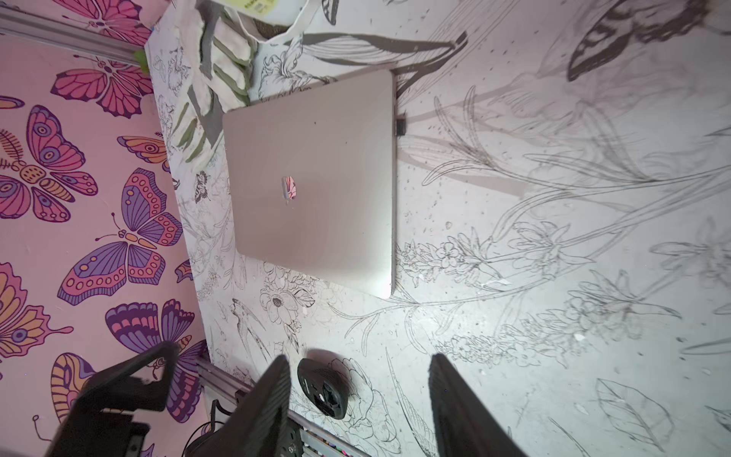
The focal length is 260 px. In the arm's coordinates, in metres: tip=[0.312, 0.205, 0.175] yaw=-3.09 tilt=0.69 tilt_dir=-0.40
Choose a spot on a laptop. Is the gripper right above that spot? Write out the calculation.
Laptop: at (310, 145)
Where the gripper would land: (474, 257)
Gap right in the picture ≈ -0.190 m
Gap up in the picture ≈ 0.097 m
Picture right, in the arm's axes = (cos(yaw), sin(yaw)) = (cos(-3.09), sin(-3.09)) = (-0.999, -0.052)
Picture up, in the arm's axes = (-sin(yaw), cos(yaw)) = (0.052, -0.999)
Move = gap right × picture right + gap up × picture up = -0.190 × (-0.999, -0.052) + 0.097 × (0.052, -0.999) = (0.195, -0.087) m
Target = tip + move = (0.312, 0.205) + (0.195, -0.087) = (0.507, 0.118) m
Length of the move = √(0.195² + (-0.087)²) = 0.214 m
Lined up (within 0.02 m)? 0.214 ≥ 0.02, so no
